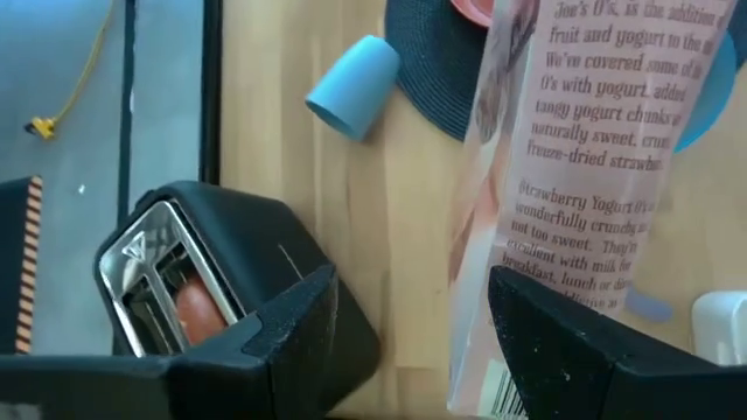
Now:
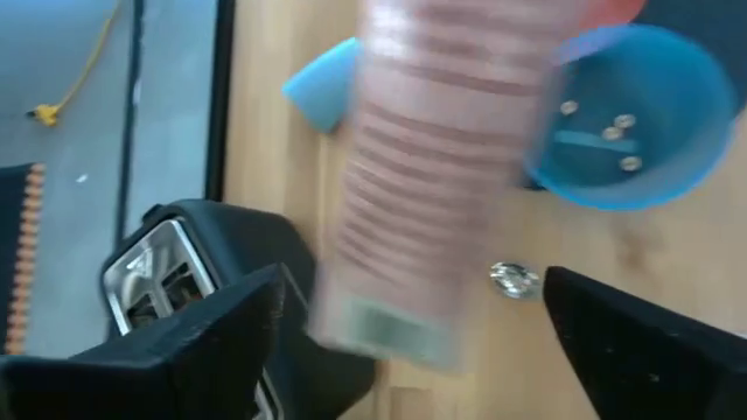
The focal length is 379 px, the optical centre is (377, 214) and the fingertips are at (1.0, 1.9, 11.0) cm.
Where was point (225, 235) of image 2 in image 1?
[221, 217]
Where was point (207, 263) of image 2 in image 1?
[204, 244]
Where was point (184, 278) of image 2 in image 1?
[181, 260]
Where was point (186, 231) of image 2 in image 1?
[180, 213]
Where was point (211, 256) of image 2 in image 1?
[208, 237]
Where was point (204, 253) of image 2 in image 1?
[200, 235]
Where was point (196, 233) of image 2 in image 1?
[191, 215]
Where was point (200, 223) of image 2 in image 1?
[194, 205]
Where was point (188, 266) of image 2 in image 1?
[185, 248]
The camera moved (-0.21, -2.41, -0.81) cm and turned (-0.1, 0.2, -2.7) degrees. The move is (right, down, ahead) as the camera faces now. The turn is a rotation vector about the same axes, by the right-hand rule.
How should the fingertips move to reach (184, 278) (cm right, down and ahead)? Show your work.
Match in image 1: (181, 260)
Lens distortion: small
With the camera's turn undone = (181, 260) rotated by (0.1, -0.2, 2.7) degrees = (177, 250)
Parallax in y = 250 - 278 = -28 px
Pixels from centre = 250 - 214 = 36 px
Depth = (focal length · move down - pixels from centre · move ahead) / parallax = (379 · (-2.41) - 36 · (-0.81)) / (-28) = (-913.39 - (-29.16)) / (-28) = -884.23 / (-28) = 31.6 cm
Right of the camera = (x - centre x) · depth / focal length = (184 - 377) · 31.6 / 379 = -16.1 cm
Down from the camera = (y - centre y) · depth / focal length = (278 - 214) · 31.6 / 379 = 5.3 cm
From the fingertips = (right, down, depth) - fingertips = (-16.1, 5.3, 31.6) - (1.0, 1.9, 11.0) = (-17.1, 3.4, 20.6) cm
Would closing now pinch that exact spot? no
